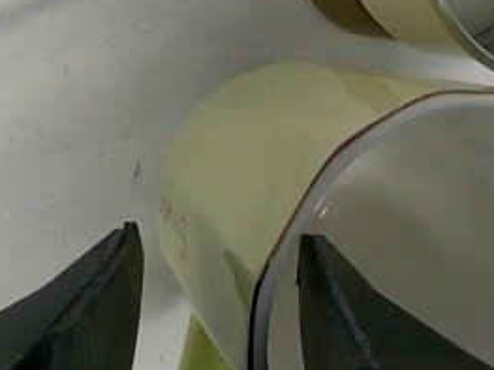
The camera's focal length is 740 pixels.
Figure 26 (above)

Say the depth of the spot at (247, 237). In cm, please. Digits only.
12.7
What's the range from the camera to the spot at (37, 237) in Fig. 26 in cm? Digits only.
21.7
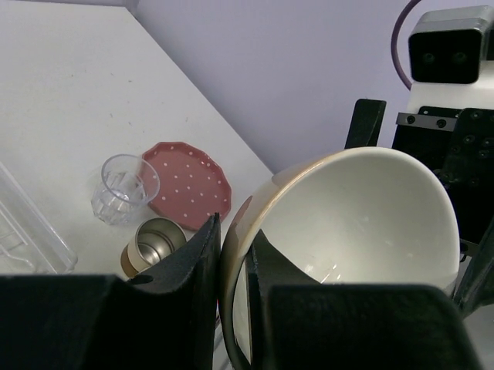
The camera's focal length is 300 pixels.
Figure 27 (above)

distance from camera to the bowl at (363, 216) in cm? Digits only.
16.3
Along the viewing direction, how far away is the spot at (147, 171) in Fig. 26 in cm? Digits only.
22.3
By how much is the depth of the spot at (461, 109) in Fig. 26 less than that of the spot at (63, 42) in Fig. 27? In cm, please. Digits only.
47.0
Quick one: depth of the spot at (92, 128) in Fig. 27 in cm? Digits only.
54.4
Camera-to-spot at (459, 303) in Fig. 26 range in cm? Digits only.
17.2
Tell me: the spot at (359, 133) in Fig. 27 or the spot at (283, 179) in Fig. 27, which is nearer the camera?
spot at (283, 179) in Fig. 27
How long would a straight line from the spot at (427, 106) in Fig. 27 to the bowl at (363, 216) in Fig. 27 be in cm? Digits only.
11.4
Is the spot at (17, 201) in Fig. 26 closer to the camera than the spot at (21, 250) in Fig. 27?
yep
